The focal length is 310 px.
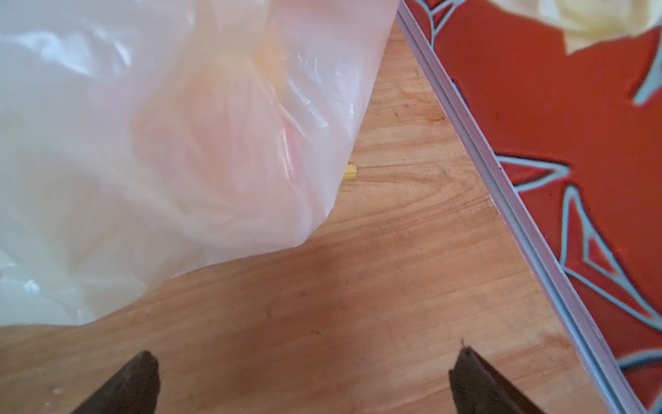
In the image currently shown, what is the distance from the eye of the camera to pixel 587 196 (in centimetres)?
25.5

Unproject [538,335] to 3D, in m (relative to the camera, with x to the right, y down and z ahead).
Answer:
(0.129, 0.074, 0.209)

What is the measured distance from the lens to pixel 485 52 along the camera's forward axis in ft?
1.013

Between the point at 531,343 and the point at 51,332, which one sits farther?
the point at 531,343

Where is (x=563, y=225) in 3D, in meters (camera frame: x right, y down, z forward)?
(0.192, 0.014, 0.275)

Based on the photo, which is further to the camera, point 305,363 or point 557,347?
point 557,347

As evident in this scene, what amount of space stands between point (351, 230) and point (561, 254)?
20.0 cm

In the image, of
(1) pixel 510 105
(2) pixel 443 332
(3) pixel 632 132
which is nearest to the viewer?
(2) pixel 443 332

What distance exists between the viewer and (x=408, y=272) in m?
0.200

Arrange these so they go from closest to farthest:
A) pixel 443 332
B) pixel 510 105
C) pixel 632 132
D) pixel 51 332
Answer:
1. pixel 51 332
2. pixel 443 332
3. pixel 632 132
4. pixel 510 105

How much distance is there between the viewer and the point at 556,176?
0.272 meters

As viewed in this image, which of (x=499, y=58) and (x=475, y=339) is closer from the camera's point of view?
(x=475, y=339)

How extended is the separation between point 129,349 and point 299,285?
8.8 cm

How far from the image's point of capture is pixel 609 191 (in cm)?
24.1

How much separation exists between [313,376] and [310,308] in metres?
0.031

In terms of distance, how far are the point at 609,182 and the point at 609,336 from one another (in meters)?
0.111

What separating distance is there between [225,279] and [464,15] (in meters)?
0.334

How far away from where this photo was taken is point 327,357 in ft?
0.547

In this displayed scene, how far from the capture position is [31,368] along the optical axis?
12.8 centimetres

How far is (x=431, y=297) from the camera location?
198 millimetres

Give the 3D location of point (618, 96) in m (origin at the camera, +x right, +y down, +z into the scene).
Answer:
(0.196, -0.071, 0.225)

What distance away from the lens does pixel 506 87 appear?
0.295 meters

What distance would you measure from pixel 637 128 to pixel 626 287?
4.18 inches
